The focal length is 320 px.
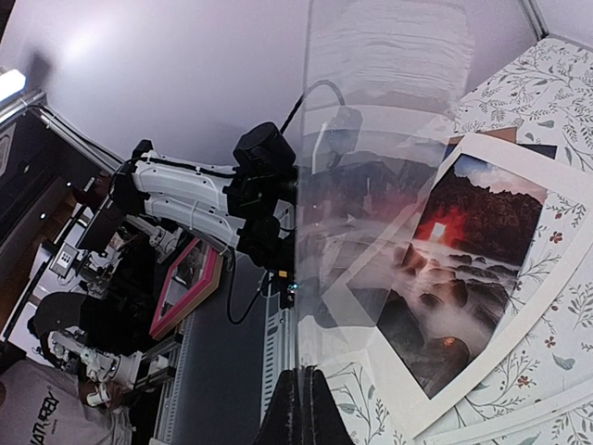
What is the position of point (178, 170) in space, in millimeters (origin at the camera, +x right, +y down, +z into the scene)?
(-194, -82, 485)

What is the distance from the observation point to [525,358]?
0.828 ft

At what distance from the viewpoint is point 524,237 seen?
1.076 ft

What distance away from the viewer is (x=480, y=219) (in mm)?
397

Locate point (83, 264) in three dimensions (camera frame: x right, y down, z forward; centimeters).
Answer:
(-244.1, 50.2, 301.8)

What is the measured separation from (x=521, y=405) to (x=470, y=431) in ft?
0.196

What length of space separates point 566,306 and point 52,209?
5722 mm

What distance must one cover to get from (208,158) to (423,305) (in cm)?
58.5

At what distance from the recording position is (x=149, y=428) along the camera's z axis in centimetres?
69.9

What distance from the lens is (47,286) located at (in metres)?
2.653

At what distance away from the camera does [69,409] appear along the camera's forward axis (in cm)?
72.1

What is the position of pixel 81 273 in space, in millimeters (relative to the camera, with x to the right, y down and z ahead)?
(-2396, 579, 2900)

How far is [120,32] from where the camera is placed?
52.7 centimetres

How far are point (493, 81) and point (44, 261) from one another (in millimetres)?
3995

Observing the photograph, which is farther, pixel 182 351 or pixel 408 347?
pixel 182 351

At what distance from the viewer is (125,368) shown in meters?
0.902

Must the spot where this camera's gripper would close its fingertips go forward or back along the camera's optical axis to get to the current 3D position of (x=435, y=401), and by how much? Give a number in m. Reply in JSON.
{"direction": "forward", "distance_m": 0.202}

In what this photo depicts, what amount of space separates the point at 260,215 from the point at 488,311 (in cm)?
34.9

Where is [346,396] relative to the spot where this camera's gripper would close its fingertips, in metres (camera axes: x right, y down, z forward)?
(0.065, 0.191, 0.296)

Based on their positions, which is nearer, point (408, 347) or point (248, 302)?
point (408, 347)

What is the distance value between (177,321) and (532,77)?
3.718ft

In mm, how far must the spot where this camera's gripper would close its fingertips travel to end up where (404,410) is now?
309

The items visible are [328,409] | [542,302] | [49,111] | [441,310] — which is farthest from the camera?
[49,111]

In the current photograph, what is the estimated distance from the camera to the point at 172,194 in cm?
52.1

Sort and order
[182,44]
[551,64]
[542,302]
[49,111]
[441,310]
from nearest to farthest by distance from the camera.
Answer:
[542,302] → [441,310] → [551,64] → [182,44] → [49,111]

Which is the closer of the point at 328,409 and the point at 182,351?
the point at 328,409

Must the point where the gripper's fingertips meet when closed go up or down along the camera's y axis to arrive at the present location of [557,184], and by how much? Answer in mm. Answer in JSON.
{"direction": "up", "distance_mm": 100}
